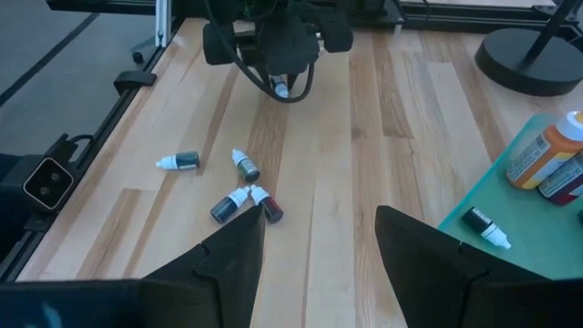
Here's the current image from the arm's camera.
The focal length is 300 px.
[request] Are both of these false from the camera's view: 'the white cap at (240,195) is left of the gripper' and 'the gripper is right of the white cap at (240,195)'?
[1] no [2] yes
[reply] [1] no
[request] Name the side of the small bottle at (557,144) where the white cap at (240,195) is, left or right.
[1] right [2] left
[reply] [2] left
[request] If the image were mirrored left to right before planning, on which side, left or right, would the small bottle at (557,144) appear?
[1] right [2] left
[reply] [2] left
